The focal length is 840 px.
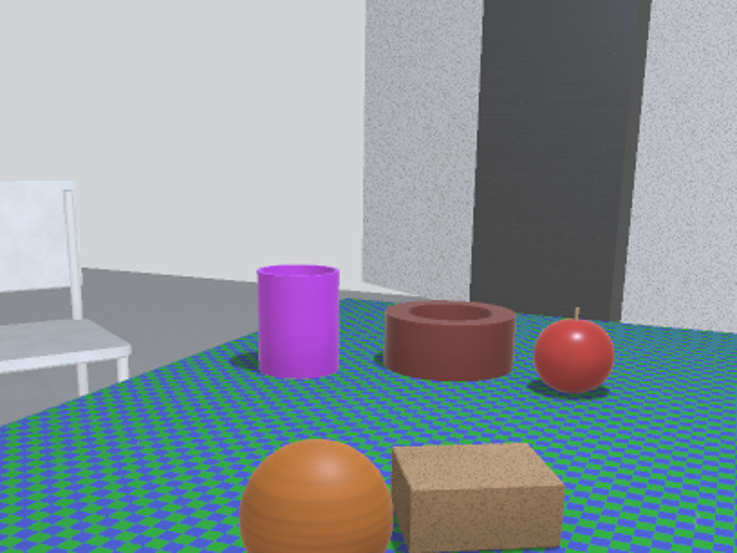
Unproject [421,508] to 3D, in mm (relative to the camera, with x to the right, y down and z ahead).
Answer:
(25, 110, 385)

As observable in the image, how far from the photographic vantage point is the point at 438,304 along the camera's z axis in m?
0.780

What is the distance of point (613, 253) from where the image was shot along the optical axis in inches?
75.18

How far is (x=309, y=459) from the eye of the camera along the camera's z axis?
1.102 ft

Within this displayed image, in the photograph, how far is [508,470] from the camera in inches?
16.06

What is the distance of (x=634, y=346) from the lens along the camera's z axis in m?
0.833

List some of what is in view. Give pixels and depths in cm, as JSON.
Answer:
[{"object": "box", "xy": [475, 497], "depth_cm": 38.8}, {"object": "ball", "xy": [317, 517], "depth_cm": 32.1}, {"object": "mug", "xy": [298, 320], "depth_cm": 68.8}]

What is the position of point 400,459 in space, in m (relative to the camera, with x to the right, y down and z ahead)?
(0.017, 0.095, 0.421)

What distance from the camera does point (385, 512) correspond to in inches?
13.34

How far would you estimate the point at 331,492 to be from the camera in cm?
32.6

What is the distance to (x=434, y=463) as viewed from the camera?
0.416 m
